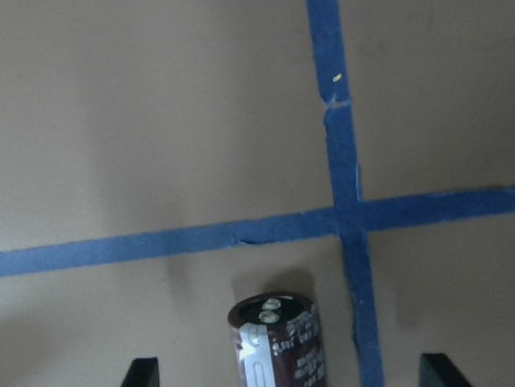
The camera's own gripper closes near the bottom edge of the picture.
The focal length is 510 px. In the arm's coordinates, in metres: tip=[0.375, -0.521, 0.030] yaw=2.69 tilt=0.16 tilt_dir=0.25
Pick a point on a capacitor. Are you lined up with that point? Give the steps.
Capacitor: pixel (277, 336)
Going straight down, the gripper lands at: (286, 374)
Gap right in the picture ~ -0.003 m
Gap up in the picture ~ 0.013 m
Picture right, in the arm's axes = (cos(yaw), sin(yaw)) = (cos(2.69), sin(2.69)) = (-0.900, 0.436)
Picture up, in the arm's axes = (-sin(yaw), cos(yaw)) = (-0.436, -0.900)
Move = gap right * picture right + gap up * picture up = -0.003 * (-0.900, 0.436) + 0.013 * (-0.436, -0.900) = (-0.003, -0.013) m
Target = tip + move = (0.375, -0.521) + (-0.003, -0.013) = (0.372, -0.534) m
Distance to move = sqrt((-0.003)**2 + (-0.013)**2) = 0.013 m
Lined up (within 0.02 m)? 0.013 < 0.02, so yes
